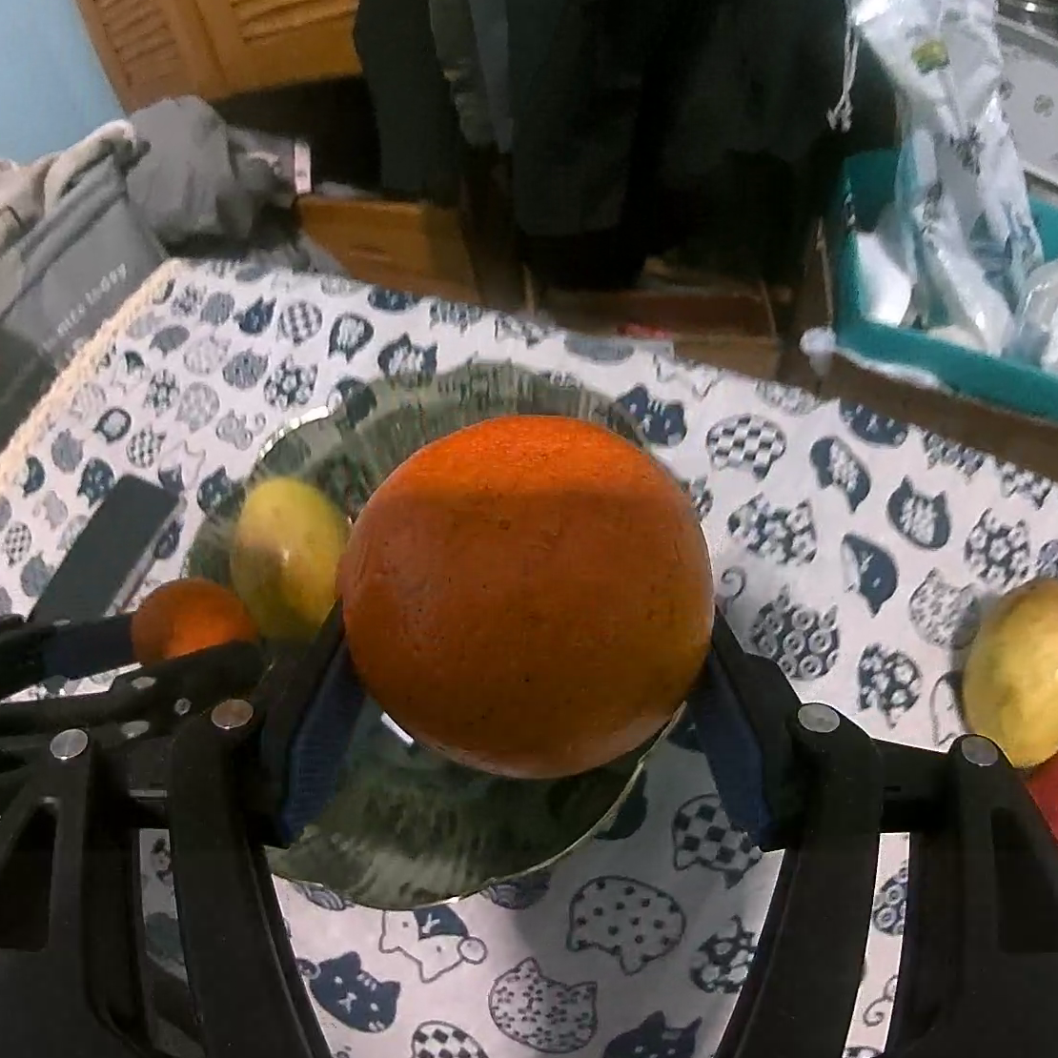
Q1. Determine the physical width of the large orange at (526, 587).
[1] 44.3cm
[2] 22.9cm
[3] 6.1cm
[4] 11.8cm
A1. 3

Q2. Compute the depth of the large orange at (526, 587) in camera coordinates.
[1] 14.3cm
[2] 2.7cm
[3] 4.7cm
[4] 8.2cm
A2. 4

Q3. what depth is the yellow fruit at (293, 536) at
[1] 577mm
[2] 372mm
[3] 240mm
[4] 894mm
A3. 3

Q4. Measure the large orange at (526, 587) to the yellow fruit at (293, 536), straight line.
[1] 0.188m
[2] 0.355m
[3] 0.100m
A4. 1

